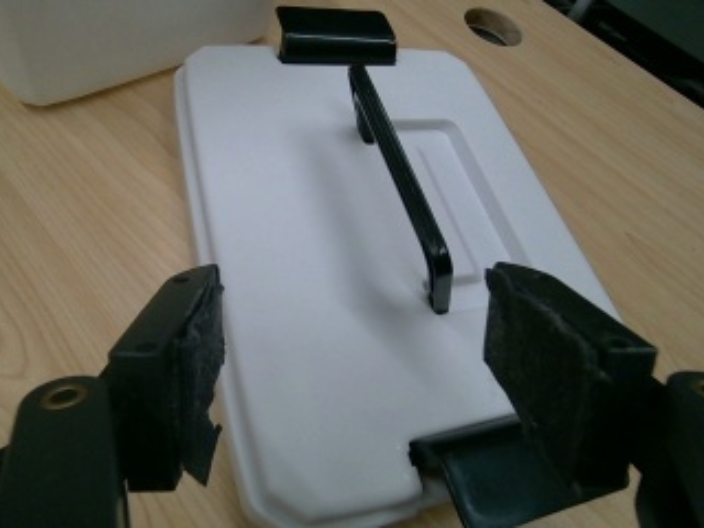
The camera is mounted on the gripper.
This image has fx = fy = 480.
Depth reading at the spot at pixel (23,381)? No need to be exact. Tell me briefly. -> 16 centimeters, roughly.
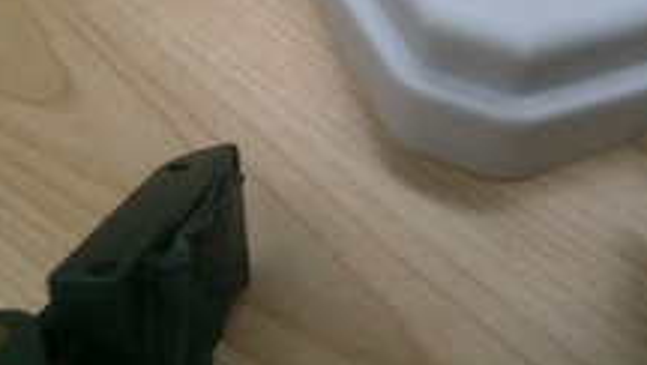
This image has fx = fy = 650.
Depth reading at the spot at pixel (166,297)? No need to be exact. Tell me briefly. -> 7 centimeters, roughly.
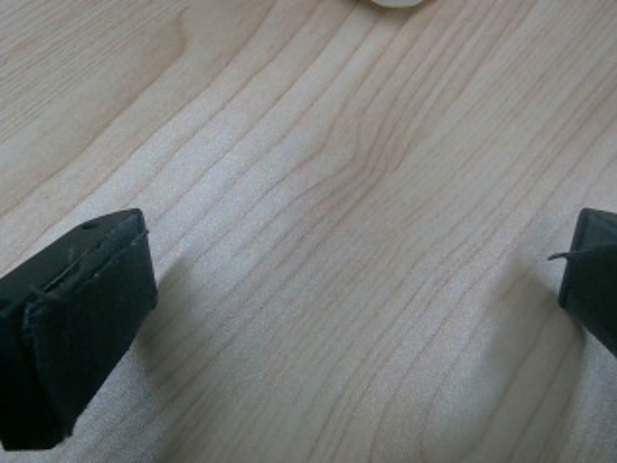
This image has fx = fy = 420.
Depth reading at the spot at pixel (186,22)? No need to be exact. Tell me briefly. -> 13 centimeters, roughly.
